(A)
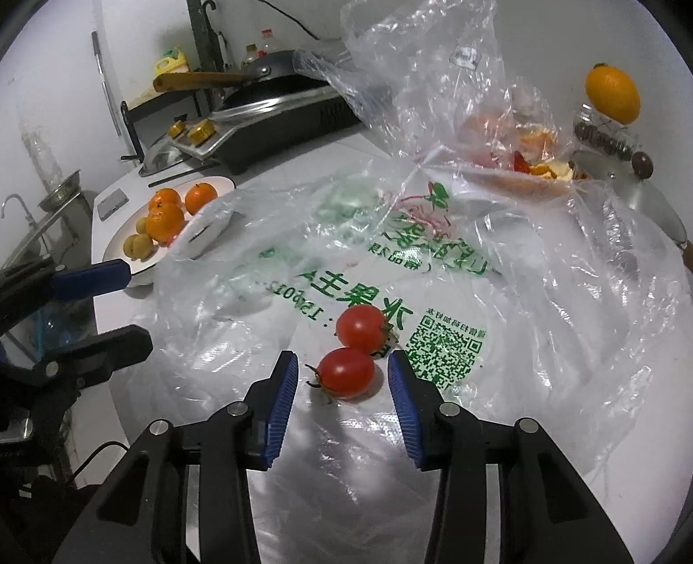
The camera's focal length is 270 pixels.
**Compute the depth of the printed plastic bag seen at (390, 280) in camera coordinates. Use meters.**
0.191 m

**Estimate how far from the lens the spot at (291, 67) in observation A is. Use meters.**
0.403 m

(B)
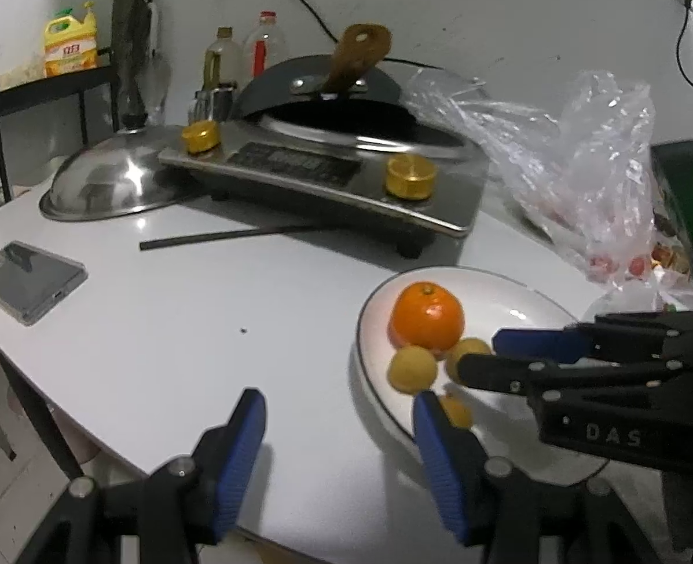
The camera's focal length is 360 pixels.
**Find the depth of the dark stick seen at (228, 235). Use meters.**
0.315 m

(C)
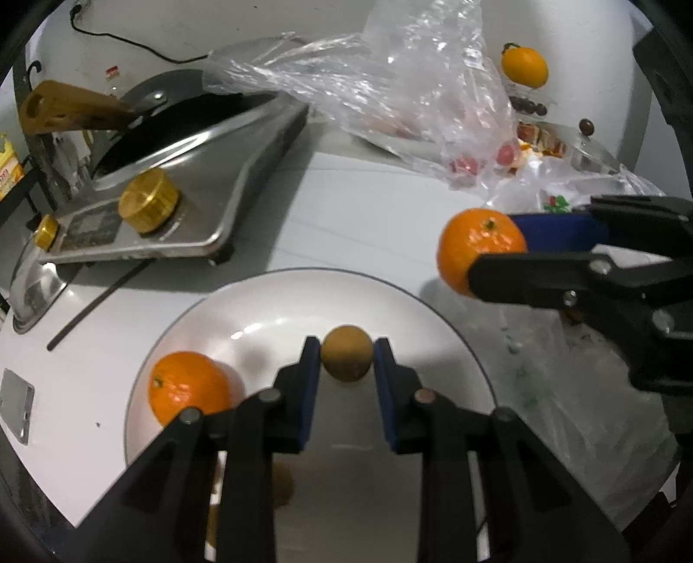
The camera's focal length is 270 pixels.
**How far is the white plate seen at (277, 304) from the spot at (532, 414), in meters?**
0.159 m

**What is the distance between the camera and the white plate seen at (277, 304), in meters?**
0.144 m

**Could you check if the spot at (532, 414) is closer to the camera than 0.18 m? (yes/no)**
yes

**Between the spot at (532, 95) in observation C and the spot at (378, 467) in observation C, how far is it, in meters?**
0.624 m

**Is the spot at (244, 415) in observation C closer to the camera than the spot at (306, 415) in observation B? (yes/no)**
yes

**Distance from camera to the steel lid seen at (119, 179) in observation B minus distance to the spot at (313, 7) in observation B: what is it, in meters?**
-0.199 m

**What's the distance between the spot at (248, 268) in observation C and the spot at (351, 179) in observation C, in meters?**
0.155 m

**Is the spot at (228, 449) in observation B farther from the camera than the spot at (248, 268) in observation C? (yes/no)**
no

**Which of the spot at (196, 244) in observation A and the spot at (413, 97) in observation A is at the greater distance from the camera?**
the spot at (413, 97) in observation A

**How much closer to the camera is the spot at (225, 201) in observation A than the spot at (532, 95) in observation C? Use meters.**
0.149 m

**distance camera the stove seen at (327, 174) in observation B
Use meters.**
0.288 m

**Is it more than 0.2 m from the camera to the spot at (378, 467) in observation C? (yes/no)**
no

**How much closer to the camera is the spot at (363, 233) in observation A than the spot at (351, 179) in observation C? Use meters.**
0.055 m

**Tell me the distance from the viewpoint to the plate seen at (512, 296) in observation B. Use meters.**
0.248 m

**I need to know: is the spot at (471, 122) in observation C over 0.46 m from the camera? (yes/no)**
no

